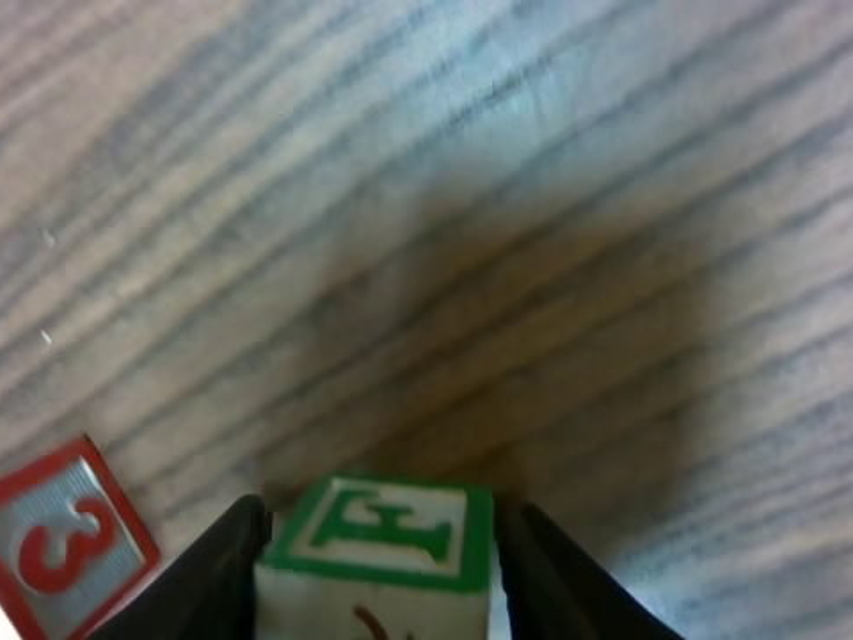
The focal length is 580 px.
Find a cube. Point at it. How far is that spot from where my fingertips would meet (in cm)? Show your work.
Where the fingertips would meet: at (400, 529), depth ~ 9.5 cm
Cube: at (374, 568), depth ~ 7.2 cm
Ahead = object depth - fingertip depth = 7.2 - 9.5 = -2.3 cm
Right of the fingertips ~ -0.3 cm
Down from the fingertips ~ -0.3 cm
Total distance = sqrt(ahead**2 + right**2 + down**2) = sqrt((-2.3)**2 + (-0.3)**2 + (-0.3)**2) = 2.3 cm
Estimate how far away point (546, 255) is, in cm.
9.1
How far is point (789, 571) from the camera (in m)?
0.093
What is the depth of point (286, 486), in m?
0.104
